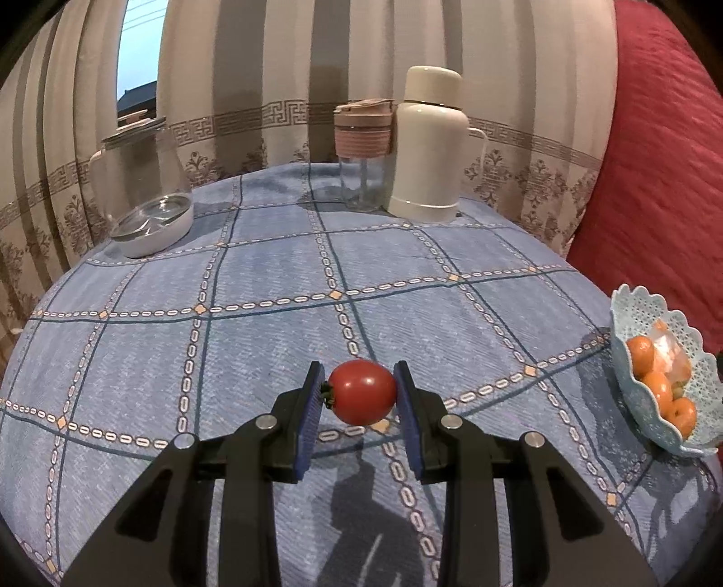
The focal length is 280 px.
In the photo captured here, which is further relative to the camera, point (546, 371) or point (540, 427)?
point (546, 371)

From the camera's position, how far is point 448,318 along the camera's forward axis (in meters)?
0.232

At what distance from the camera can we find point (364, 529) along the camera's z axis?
10.4 cm

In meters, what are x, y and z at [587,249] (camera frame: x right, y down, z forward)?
(0.915, -0.192, 0.816)

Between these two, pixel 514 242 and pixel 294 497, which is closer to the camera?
pixel 294 497

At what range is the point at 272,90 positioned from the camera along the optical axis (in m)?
0.376

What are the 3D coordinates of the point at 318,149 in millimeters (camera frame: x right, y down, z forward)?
(-84, -312, 521)

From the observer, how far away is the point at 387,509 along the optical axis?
0.113 meters

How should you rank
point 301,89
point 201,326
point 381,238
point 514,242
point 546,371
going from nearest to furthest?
point 546,371, point 201,326, point 381,238, point 514,242, point 301,89

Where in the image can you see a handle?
[484,137]

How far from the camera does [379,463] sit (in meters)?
0.135

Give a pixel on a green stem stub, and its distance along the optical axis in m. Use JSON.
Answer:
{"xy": [327, 394], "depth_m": 0.109}

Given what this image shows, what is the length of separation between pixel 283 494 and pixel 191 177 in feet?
1.856

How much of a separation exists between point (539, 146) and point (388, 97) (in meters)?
0.474

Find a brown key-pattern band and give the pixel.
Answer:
(286, 114)

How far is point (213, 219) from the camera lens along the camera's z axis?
1.280 ft

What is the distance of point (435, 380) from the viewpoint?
18.2cm

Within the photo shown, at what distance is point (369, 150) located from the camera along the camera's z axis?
0.357 m

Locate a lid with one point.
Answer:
(135, 131)

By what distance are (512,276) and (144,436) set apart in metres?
0.381

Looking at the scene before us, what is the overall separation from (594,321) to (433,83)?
14.67 inches
